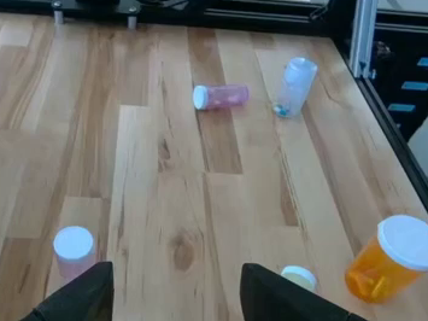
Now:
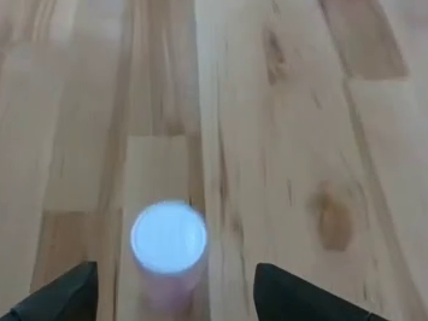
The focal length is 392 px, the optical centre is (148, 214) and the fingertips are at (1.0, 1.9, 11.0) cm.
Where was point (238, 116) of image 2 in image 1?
[135, 189]
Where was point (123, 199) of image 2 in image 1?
[57, 234]
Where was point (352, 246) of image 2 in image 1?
[192, 268]
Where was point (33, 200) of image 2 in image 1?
out of view
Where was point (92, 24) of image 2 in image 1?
[50, 124]
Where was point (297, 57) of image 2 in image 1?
[178, 156]
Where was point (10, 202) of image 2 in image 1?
out of view
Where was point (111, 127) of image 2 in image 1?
[55, 189]
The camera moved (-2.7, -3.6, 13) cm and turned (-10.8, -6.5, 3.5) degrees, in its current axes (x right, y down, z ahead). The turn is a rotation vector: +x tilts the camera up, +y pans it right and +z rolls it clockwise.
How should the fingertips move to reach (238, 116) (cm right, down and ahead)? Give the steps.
Same point in image 1: (135, 189)
Lens distortion: small
Corrected for the turn = (135, 189) rotated by (10.8, 6.5, -3.5) degrees = (176, 112)
Parallax in x = 176 - 238 = -62 px
Pixels from centre = 176 - 148 = 28 px
Depth = (focal length × move right - pixels from centre × move ahead) / parallax = (392 × (-2.7) - 28 × 13) / (-62) = (-1058.4 - 364) / (-62) = -1422.4 / (-62) = 22.9 cm
Right of the camera = (x - centre x) × depth / focal length = (238 - 148) × 22.9 / 392 = 5.3 cm
Down from the camera = (y - centre y) × depth / focal length = (116 - 214) × 22.9 / 392 = -5.7 cm
Offset = (right, down, depth) - fingertips = (5.3, -5.7, 22.9) - (1.0, 1.9, 11.0) = (4.3, -7.6, 11.9) cm
Would the fingertips close on that exact spot? no
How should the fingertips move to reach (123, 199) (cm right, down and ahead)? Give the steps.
Same point in image 1: (57, 234)
Lens distortion: small
Corrected for the turn = (57, 234) rotated by (10.8, 6.5, -3.5) degrees = (102, 164)
Parallax in y = 164 - 199 = -35 px
Pixels from centre = 164 - 214 = -50 px
Depth = (focal length × move down - pixels from centre × move ahead) / parallax = (392 × (-3.6) - (-50) × 13) / (-35) = (-1411.2 - (-650)) / (-35) = -761.2 / (-35) = 21.7 cm
Right of the camera = (x - centre x) × depth / focal length = (123 - 148) × 21.7 / 392 = -1.4 cm
Down from the camera = (y - centre y) × depth / focal length = (199 - 214) × 21.7 / 392 = -0.8 cm
Offset = (right, down, depth) - fingertips = (-1.4, -0.8, 21.7) - (1.0, 1.9, 11.0) = (-2.4, -2.7, 10.7) cm
Would the fingertips close on that exact spot? no
